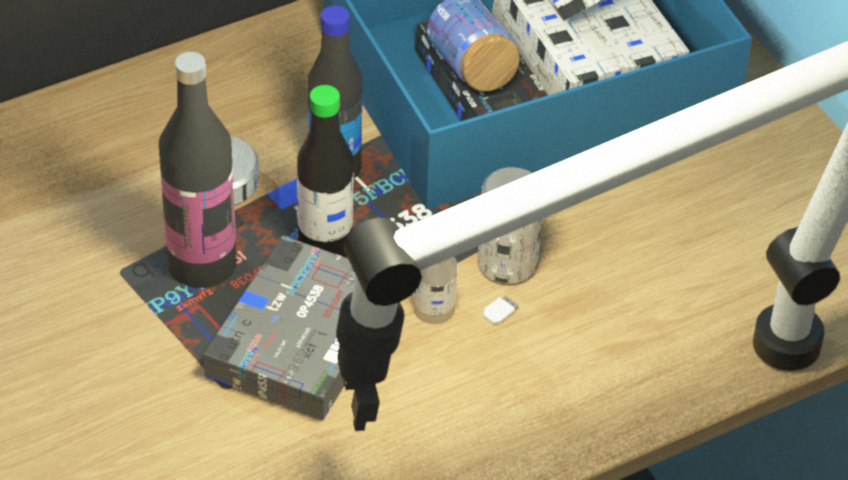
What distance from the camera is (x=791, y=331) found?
2.627m

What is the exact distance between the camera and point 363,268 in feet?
7.507

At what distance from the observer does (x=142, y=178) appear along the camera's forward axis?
2.822 meters

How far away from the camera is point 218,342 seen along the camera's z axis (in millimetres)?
2612

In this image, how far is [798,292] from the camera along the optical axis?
2.559 meters

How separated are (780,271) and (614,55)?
0.417m

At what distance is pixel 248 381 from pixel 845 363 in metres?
0.635

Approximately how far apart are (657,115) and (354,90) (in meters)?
0.367

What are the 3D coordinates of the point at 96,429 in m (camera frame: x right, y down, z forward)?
(-0.338, 0.195, 2.578)

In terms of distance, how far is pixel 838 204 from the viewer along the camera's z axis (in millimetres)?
2496

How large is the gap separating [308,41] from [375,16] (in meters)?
0.085

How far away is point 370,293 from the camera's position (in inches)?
90.18

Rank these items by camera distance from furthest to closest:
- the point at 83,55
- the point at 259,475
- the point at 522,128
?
the point at 83,55, the point at 522,128, the point at 259,475

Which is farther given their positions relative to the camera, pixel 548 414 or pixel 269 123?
pixel 269 123

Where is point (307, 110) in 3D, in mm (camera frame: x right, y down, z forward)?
(-135, -150, 2902)

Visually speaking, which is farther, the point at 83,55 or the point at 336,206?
the point at 83,55

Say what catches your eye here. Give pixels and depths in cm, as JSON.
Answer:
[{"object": "plug", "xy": [500, 310], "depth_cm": 269.2}]

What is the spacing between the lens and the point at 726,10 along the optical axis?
285.9cm
